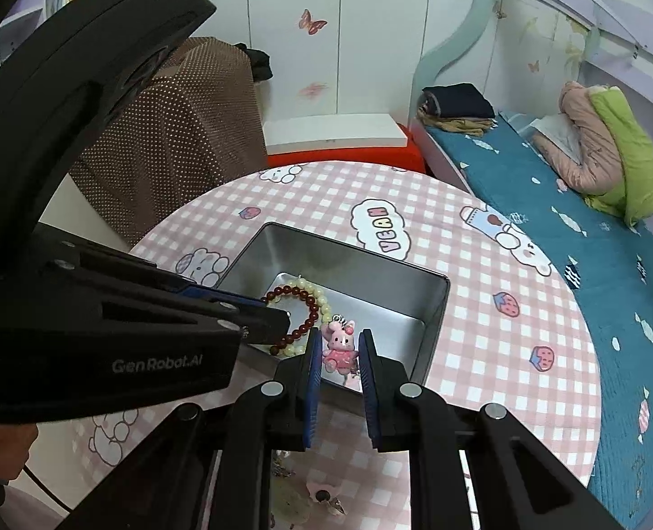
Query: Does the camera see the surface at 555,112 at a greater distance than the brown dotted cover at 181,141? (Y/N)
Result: Y
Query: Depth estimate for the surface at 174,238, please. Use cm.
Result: The camera is 30.3 cm from the surface at 174,238.
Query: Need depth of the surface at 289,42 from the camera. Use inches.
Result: It's 37.0 in away.
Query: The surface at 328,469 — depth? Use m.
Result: The camera is 0.157 m from the surface at 328,469.
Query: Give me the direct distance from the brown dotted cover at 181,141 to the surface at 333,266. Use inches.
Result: About 21.7 in.
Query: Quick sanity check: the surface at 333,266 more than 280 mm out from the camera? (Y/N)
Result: N
